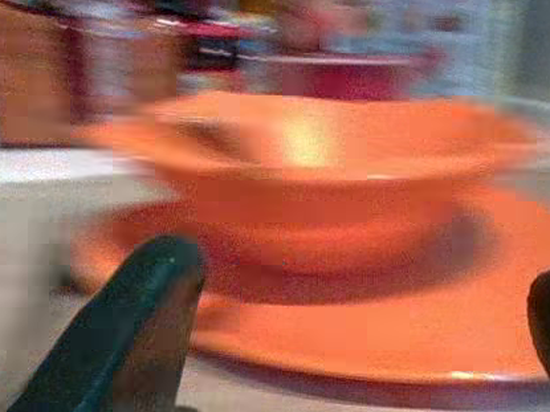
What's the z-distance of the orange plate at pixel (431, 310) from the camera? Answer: around 166 millimetres
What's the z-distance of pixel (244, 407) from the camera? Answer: around 134 millimetres
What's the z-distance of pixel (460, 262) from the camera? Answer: around 198 millimetres
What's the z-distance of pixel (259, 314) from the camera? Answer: around 166 millimetres
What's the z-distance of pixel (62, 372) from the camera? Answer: around 63 millimetres
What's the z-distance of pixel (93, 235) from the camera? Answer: around 207 millimetres
